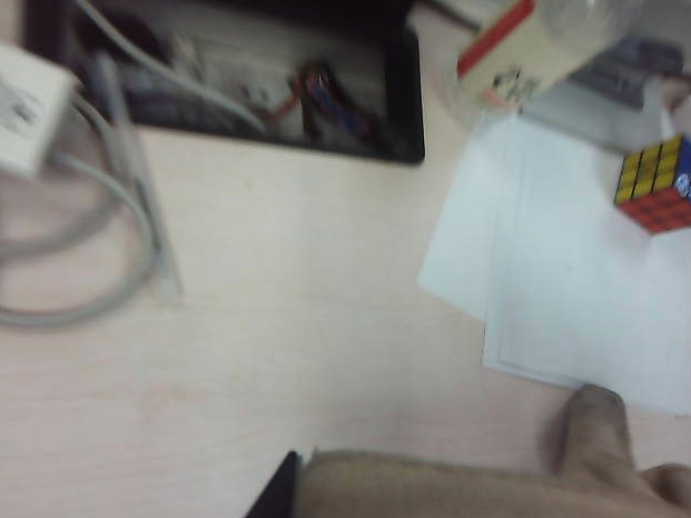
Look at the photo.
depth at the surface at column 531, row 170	44 centimeters.
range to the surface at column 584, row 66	47 centimeters.
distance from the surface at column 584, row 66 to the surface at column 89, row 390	48 centimeters.
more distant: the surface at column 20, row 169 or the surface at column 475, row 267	The surface at column 475, row 267.
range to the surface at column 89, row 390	28 centimeters.
